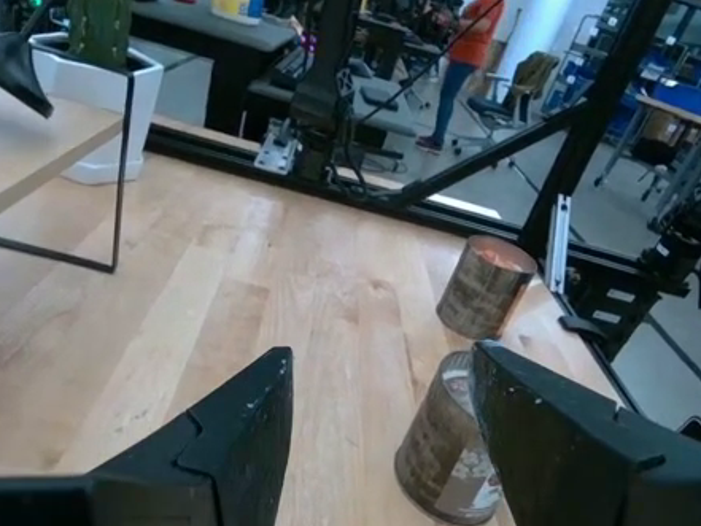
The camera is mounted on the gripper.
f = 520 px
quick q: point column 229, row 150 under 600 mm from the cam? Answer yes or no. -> No.
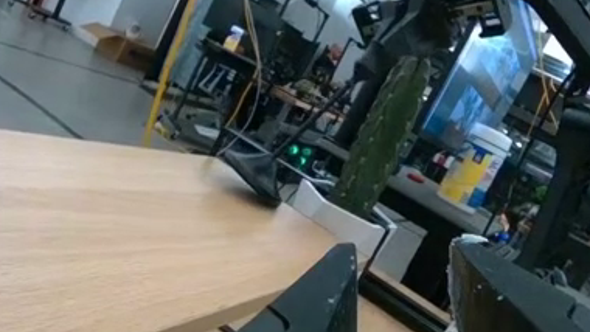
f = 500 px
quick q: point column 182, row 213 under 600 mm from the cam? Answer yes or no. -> Yes.
